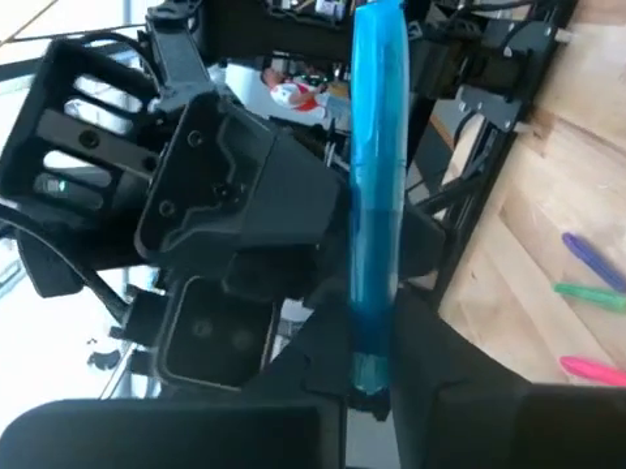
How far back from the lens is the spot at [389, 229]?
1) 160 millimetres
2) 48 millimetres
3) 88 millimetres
3
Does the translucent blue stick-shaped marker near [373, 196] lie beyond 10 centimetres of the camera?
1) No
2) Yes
1
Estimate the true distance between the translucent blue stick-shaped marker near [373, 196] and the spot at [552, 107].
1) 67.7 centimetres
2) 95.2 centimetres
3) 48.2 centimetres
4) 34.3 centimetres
3
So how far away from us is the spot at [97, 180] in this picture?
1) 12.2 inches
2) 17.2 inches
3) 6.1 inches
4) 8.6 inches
3
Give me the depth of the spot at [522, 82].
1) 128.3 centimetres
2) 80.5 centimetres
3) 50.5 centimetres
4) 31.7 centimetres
3
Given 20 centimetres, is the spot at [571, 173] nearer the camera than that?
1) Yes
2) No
2
